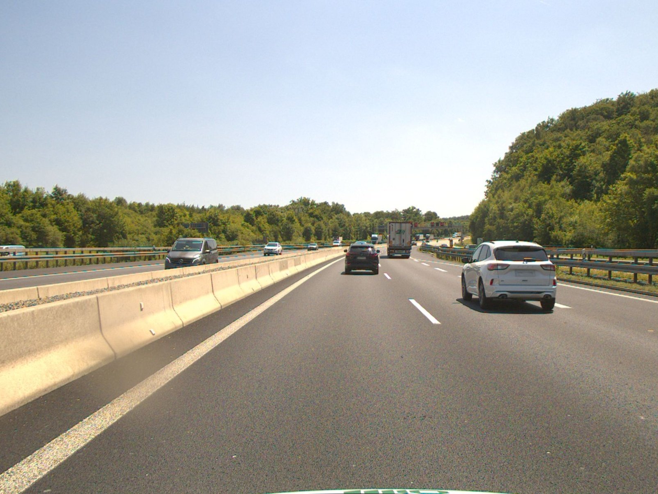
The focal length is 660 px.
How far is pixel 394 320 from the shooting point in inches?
543

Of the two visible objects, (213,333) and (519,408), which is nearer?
(519,408)

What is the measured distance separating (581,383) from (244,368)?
406 centimetres

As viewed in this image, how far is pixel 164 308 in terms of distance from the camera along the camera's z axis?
460 inches

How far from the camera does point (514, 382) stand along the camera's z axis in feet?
24.3

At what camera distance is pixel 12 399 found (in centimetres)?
620

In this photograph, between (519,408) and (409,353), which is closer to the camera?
(519,408)

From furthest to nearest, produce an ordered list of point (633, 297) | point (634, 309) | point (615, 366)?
point (633, 297) > point (634, 309) > point (615, 366)

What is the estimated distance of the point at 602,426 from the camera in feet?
18.5

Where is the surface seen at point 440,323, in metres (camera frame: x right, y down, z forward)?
(2.22, 1.45, 13.12)

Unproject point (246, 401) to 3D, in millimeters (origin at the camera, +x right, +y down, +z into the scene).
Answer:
(-808, 1442, 6570)

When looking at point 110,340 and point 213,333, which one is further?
point 213,333

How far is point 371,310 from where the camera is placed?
51.9 feet

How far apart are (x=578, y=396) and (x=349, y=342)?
14.1 feet

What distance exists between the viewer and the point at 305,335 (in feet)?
37.8

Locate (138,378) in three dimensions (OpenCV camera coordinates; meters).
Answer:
(-2.15, 1.41, 7.64)

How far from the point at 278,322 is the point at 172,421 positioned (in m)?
7.44

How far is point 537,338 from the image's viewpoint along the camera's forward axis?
36.3 ft

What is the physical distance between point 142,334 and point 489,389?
5425 mm

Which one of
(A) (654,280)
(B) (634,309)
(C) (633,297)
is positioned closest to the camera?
(B) (634,309)

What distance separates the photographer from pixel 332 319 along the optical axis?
14.2m

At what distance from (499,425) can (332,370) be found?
2753 mm

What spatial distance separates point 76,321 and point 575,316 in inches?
429
